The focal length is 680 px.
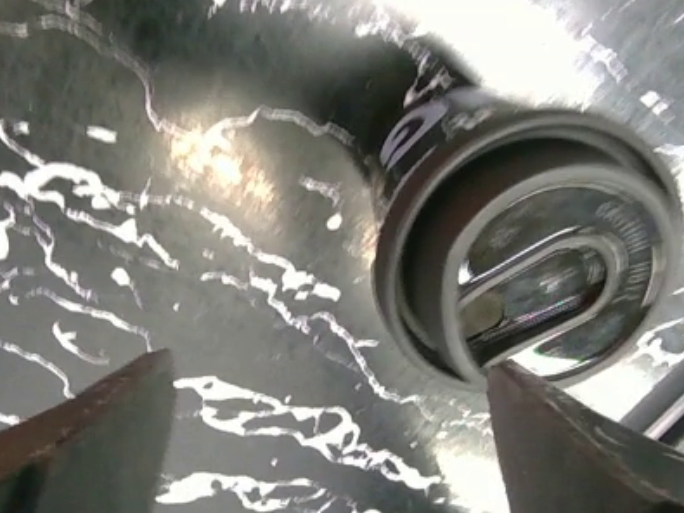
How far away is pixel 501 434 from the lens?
0.138 metres

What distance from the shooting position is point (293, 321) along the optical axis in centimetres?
29.9

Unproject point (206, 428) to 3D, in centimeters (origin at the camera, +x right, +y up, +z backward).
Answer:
(-6.4, -8.2, -31.9)

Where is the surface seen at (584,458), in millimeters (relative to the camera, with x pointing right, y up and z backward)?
(34, -28, -92)

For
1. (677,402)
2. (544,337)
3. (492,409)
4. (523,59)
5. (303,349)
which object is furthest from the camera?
(677,402)

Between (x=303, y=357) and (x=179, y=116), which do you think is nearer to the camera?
(x=179, y=116)

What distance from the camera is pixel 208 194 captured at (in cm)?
26.7

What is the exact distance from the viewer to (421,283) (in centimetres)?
17.7

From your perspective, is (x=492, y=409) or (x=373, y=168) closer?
(x=492, y=409)

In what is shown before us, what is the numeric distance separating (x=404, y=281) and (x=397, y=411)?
163 mm

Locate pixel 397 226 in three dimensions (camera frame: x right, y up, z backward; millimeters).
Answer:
(14, 8, -178)

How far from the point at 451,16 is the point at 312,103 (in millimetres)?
60

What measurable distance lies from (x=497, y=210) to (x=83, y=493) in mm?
112

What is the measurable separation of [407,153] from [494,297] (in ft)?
0.194

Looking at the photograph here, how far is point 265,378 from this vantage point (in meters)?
0.311

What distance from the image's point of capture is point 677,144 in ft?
0.943

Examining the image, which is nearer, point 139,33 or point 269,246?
point 139,33

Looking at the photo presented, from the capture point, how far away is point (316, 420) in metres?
0.326

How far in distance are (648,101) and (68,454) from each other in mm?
264

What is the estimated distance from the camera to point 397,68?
256 millimetres

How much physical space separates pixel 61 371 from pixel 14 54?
13.4 cm

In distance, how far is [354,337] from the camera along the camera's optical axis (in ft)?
1.008

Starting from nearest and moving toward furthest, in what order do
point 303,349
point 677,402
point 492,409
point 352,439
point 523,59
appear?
point 492,409, point 523,59, point 303,349, point 352,439, point 677,402
